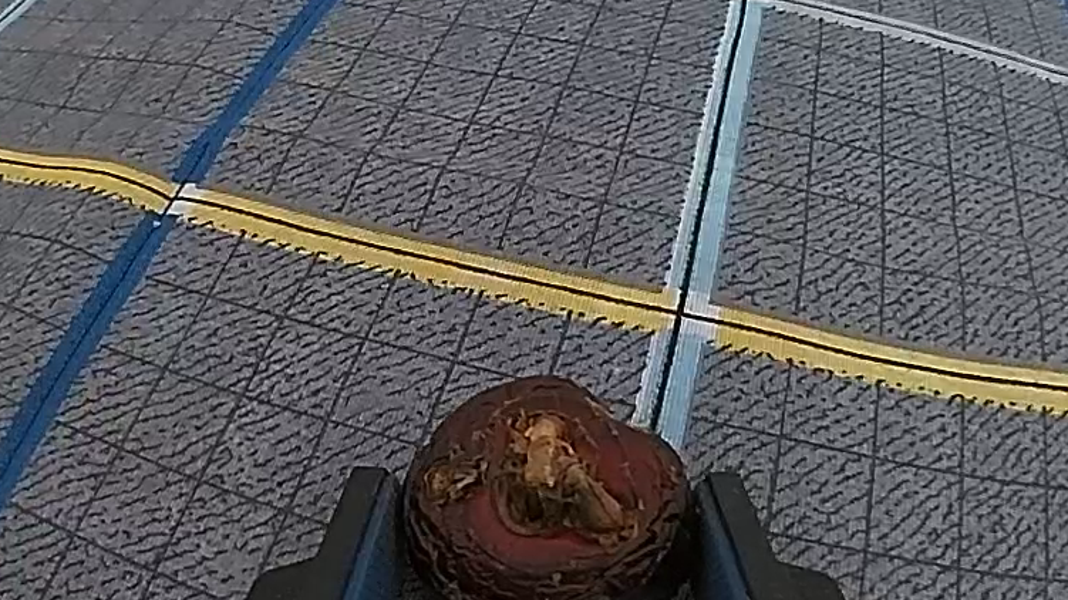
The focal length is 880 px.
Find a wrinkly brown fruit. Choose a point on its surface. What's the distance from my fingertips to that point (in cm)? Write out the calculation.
Where the fingertips would meet: pixel (547, 514), depth ~ 12.9 cm
Wrinkly brown fruit: pixel (543, 511), depth ~ 10.4 cm
Ahead = object depth - fingertip depth = 10.4 - 12.9 = -2.5 cm
Right of the fingertips ~ -0.1 cm
Down from the fingertips ~ -0.8 cm
Distance = sqrt(ahead**2 + right**2 + down**2) = sqrt((-2.5)**2 + (-0.1)**2 + (-0.8)**2) = 2.6 cm
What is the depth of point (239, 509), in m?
0.127
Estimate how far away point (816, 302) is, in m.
0.153
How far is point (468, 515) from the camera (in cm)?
10.6
